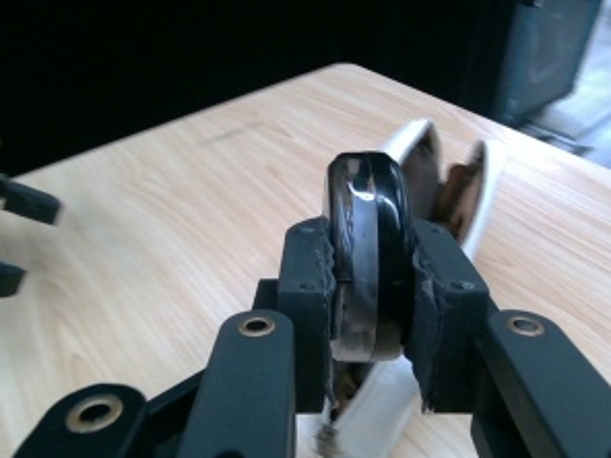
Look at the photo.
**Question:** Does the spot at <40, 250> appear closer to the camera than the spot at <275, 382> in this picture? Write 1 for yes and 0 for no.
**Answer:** 0

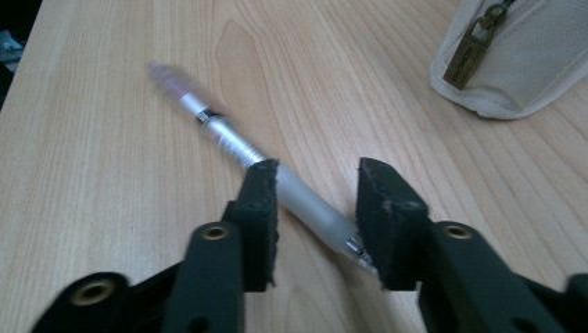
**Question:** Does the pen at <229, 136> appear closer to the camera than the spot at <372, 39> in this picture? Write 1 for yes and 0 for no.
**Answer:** 1

